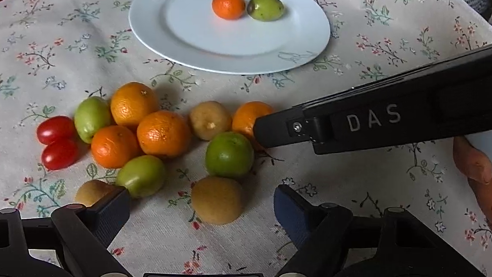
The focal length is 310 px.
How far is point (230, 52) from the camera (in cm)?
26.6
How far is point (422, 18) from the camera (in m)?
0.293
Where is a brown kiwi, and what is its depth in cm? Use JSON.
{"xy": [216, 200], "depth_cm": 16.0}
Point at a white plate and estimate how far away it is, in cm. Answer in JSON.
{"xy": [302, 47], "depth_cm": 26.4}
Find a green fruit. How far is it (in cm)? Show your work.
Location: (265, 7)
Edges: (248, 4), (285, 13)
Size in pixels = √((285 − 248)² + (13 − 4)²) = 38 px
Actual size ≈ 3.9 cm
Distance from the camera = focal length × actual size / size in pixels = 310 × 3.9 / 38 = 31.8 cm
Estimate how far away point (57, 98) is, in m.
0.236
